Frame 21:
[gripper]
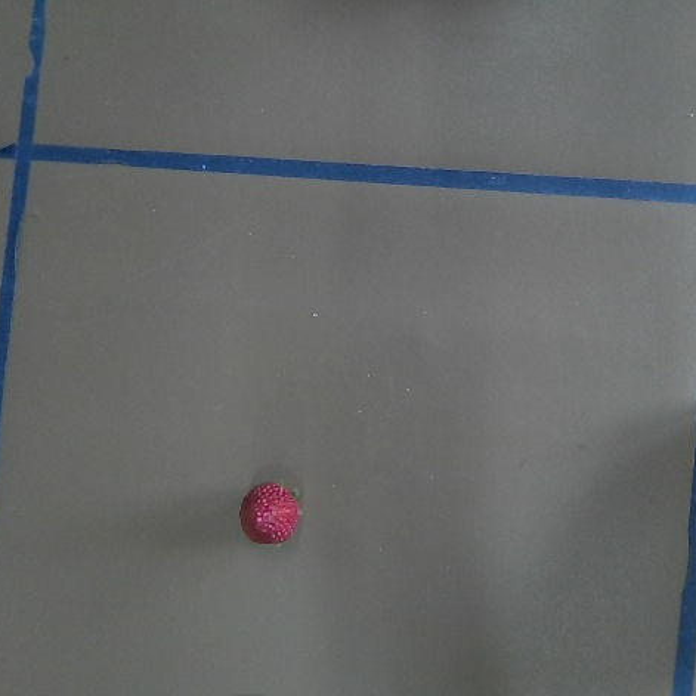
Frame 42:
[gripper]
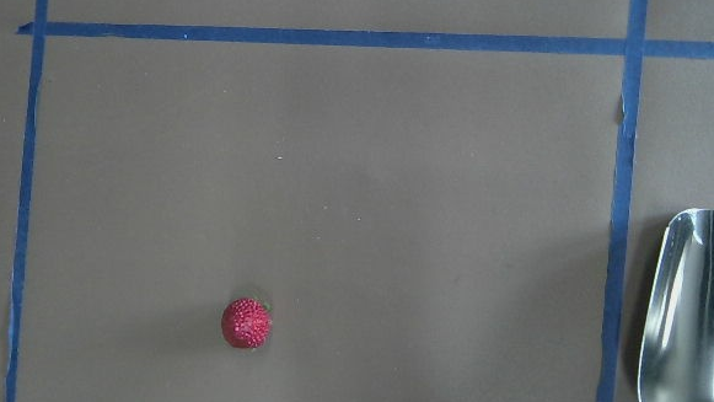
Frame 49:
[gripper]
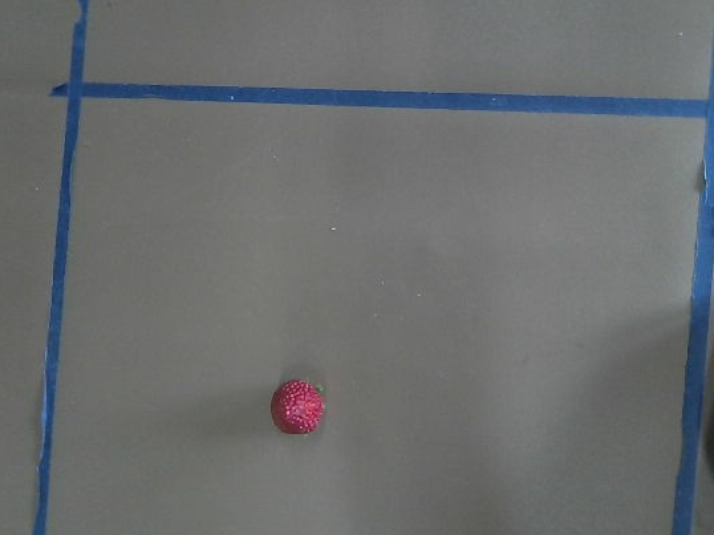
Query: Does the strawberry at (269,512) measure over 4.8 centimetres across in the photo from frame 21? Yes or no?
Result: no
